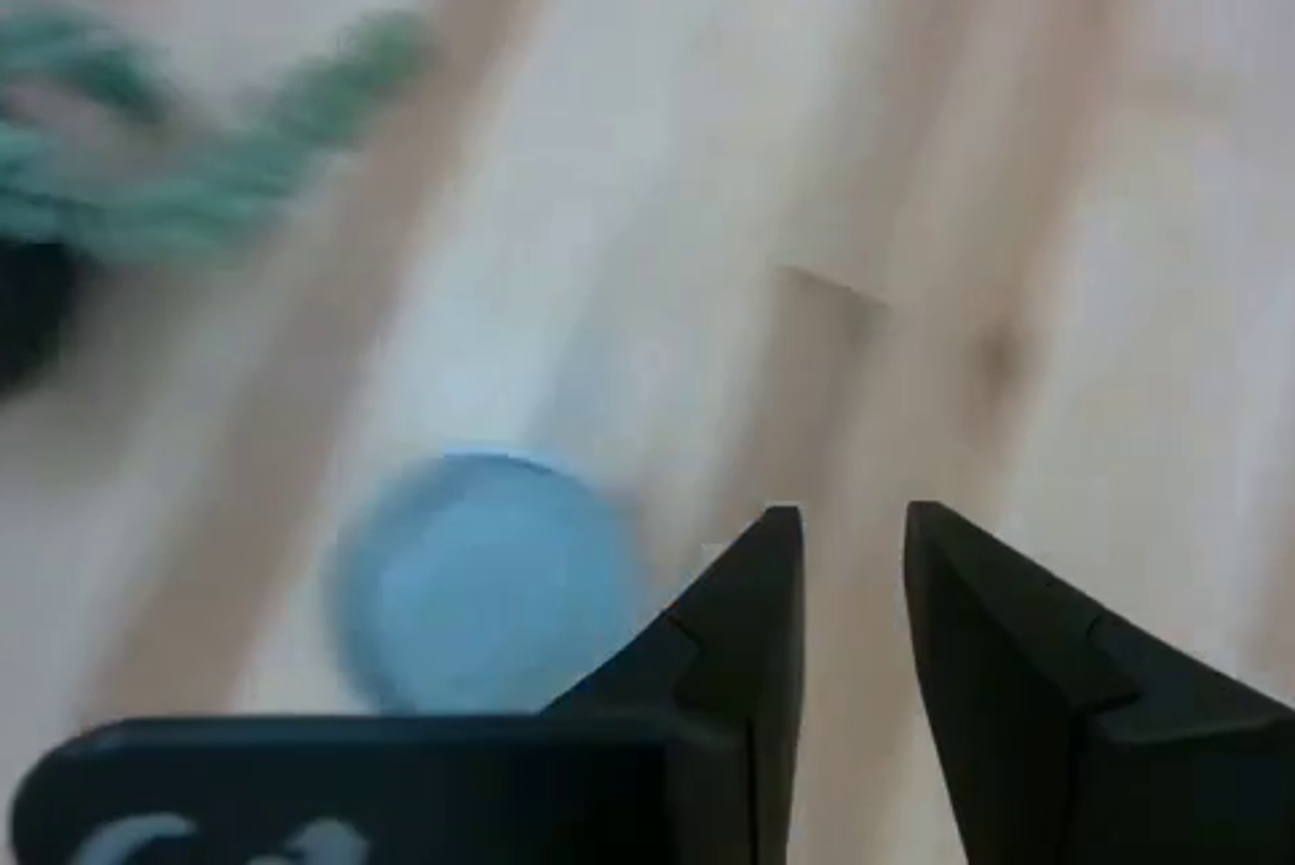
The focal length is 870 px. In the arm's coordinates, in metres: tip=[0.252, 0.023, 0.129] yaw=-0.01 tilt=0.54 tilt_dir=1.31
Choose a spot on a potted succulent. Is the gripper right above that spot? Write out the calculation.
Potted succulent: at (25, 218)
Where the gripper would land: (741, 544)
Offset right in the picture ≈ -0.156 m
Offset up in the picture ≈ 0.066 m
Picture right, in the arm's axes = (cos(yaw), sin(yaw)) = (cos(-0.01), sin(-0.01)) = (1.000, -0.010)
Picture up, in the arm's axes = (-sin(yaw), cos(yaw)) = (0.010, 1.000)
Move = offset right * picture right + offset up * picture up = -0.156 * (1.000, -0.010) + 0.066 * (0.010, 1.000) = (-0.155, 0.068) m
Goal = tip + move = (0.252, 0.023) + (-0.155, 0.068) = (0.097, 0.091) m
Distance to move = sqrt((-0.155)^2 + 0.068^2) = 0.169 m
Lined up (within 0.02 m)? 0.169 >= 0.02, so no
